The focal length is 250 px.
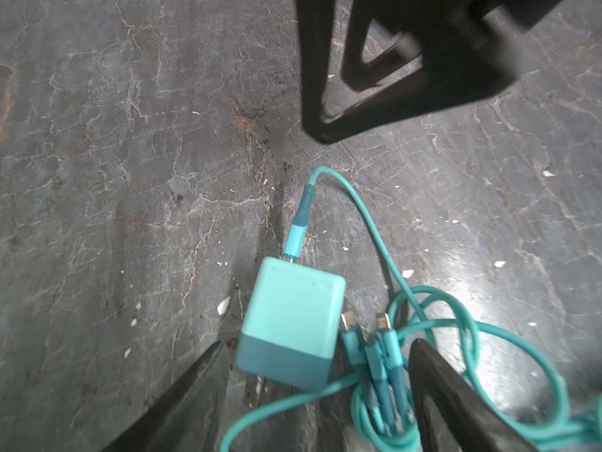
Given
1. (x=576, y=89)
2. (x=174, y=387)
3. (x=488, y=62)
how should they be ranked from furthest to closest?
(x=576, y=89), (x=174, y=387), (x=488, y=62)

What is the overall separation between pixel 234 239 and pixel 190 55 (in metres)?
0.16

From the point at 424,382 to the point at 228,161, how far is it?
0.16 m

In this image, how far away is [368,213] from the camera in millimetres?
159

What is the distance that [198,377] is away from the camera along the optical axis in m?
0.08

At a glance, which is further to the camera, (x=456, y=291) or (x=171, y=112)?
(x=171, y=112)

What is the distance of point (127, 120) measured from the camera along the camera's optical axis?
19.3 centimetres

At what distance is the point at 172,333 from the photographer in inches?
5.53

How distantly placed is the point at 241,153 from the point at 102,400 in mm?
144

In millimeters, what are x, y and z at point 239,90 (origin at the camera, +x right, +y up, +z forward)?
(-48, 100, 200)

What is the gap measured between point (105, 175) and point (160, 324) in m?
0.10

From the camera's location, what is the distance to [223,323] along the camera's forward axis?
5.55 inches

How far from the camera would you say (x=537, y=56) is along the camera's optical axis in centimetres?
20.3

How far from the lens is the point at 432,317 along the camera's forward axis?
136mm

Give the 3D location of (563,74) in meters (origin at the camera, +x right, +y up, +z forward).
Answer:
(0.225, 0.121, 0.194)

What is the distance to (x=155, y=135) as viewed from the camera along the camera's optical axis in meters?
0.19

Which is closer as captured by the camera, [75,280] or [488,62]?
[488,62]

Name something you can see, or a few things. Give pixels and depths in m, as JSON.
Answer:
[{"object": "charger", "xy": [289, 325], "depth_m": 0.112}, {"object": "bench", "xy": [114, 156], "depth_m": 0.182}]
